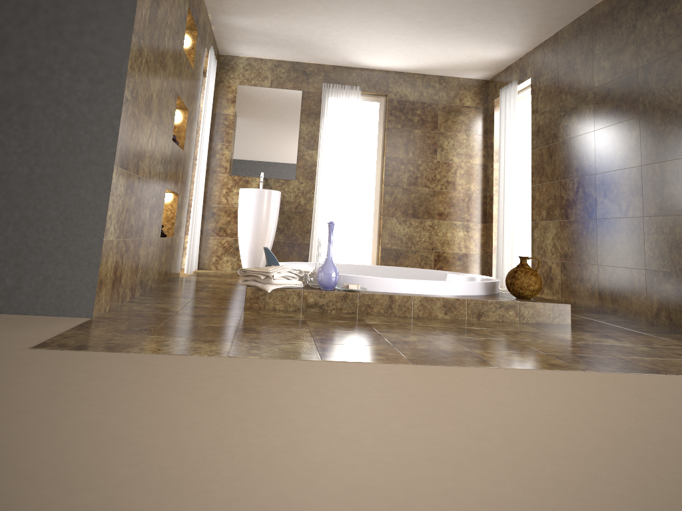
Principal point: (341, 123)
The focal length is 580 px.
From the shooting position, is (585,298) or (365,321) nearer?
(365,321)

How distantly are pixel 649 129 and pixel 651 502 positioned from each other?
3.42 m

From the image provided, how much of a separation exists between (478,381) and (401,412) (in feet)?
1.66

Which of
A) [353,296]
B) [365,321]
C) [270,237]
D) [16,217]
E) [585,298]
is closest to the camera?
[16,217]

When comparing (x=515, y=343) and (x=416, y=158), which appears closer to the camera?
(x=515, y=343)

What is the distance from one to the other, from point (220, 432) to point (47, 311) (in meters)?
1.76

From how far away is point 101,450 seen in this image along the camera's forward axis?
3.71 ft

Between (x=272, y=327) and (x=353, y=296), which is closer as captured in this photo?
(x=272, y=327)

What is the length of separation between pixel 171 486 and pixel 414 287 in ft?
9.02

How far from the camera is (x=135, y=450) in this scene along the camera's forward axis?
1141 mm

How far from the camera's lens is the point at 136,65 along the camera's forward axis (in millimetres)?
3073

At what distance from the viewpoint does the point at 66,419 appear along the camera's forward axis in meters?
1.29

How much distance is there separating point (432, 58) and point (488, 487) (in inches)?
224

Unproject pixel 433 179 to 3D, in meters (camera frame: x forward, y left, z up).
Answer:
(6.91, -1.12, -0.67)

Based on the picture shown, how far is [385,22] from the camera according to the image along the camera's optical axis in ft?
18.2

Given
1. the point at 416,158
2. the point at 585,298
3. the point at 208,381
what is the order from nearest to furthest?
the point at 208,381 < the point at 585,298 < the point at 416,158

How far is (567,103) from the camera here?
5187mm

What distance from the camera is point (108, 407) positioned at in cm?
139

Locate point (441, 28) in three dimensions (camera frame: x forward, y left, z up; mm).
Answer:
(5621, -985, 922)

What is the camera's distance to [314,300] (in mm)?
3396

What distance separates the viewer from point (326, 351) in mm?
2235

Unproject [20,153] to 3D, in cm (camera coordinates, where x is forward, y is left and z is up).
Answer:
(276, 154, -14)

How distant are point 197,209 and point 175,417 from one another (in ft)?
14.3
